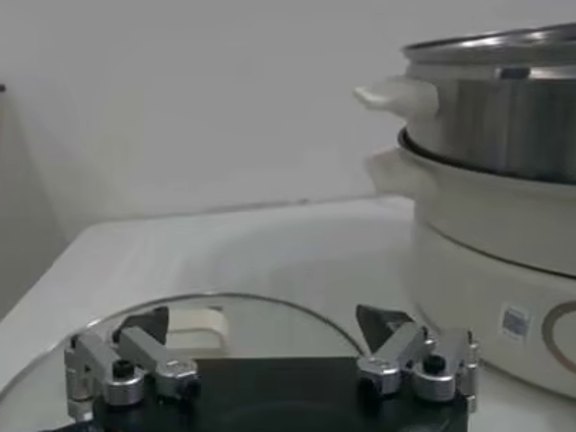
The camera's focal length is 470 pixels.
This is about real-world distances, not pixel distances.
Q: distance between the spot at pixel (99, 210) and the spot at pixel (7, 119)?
Estimated: 18.6cm.
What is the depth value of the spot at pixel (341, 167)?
Close to 69.2cm.
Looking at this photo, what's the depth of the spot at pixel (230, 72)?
About 63.6cm from the camera.
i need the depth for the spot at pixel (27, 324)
About 44.4cm.
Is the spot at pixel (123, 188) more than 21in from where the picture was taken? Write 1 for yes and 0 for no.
1
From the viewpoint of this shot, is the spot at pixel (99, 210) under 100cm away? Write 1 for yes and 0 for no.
1
